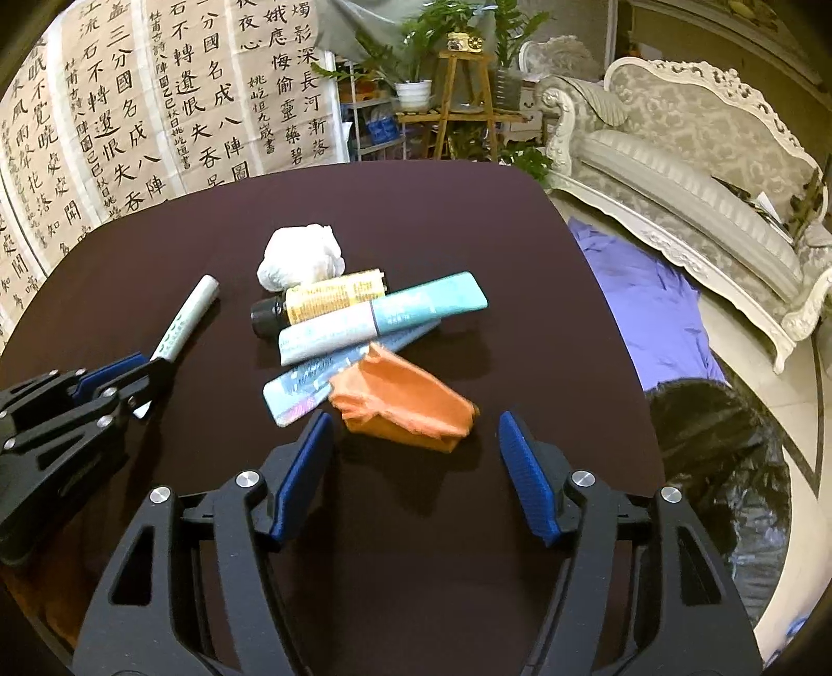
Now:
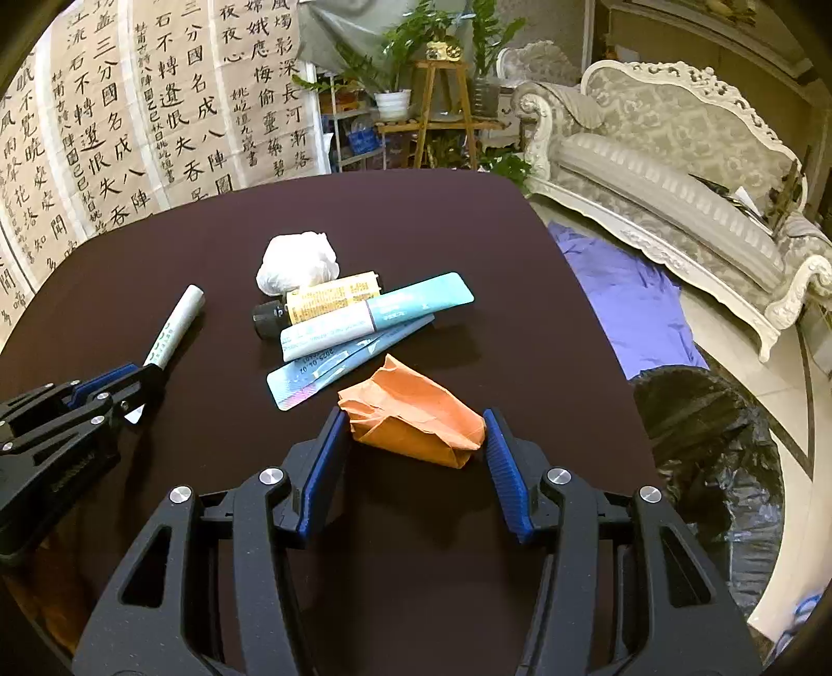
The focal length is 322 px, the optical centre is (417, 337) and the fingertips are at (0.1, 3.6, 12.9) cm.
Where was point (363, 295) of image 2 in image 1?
[366, 295]
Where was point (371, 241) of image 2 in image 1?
[381, 235]
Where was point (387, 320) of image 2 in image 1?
[391, 324]
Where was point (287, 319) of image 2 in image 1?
[285, 318]
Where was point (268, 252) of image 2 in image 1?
[270, 246]
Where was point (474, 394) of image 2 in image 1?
[484, 399]
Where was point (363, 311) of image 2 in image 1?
[366, 313]
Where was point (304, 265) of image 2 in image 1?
[308, 260]
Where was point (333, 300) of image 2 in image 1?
[334, 299]
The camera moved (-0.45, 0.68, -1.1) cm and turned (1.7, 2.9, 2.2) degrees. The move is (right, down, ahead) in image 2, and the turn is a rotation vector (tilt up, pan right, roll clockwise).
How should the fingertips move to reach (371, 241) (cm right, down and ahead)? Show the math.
Same point in image 1: (381, 235)
Lens distortion: too large to triangulate
Estimated depth ≈ 23.1 cm
Right of the camera ≈ -3.5 cm
Down from the camera ≈ -7.2 cm
From the fingertips = (right, down, depth) − fingertips = (-3.5, -7.2, 23.1) − (0.1, 3.6, 12.9) = (-3.6, -10.8, 10.2) cm
If I closed now, would that point be between the fingertips? no
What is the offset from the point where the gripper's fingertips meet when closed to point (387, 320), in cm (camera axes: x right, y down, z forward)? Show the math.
Same point in image 1: (391, 324)
Lens distortion: small
Without the rotation = (391, 324) rotated by (-1.7, -2.9, -2.2) degrees = (374, 335)
Shift in y = 335 − 320 = 15 px
Pixels from centre = 335 − 337 = -2 px
Depth = (focal length × move down − pixels from centre × move ahead) / shift = (322 × 0.68 − (-2) × (-1.1)) / 15 = (218.96 − 2.2) / 15 = 216.76 / 15 = 14.5 cm
Right of the camera = (x − centre x) × depth / focal length = (387 − 417) × 14.5 / 322 = -1.4 cm
Down from the camera = (y − centre y) × depth / focal length = (320 − 337) × 14.5 / 322 = -0.8 cm
From the fingertips = (right, down, depth) − fingertips = (-1.4, -0.8, 14.5) − (0.1, 3.6, 12.9) = (-1.5, -4.4, 1.6) cm
If I closed now, would that point be between the fingertips? no
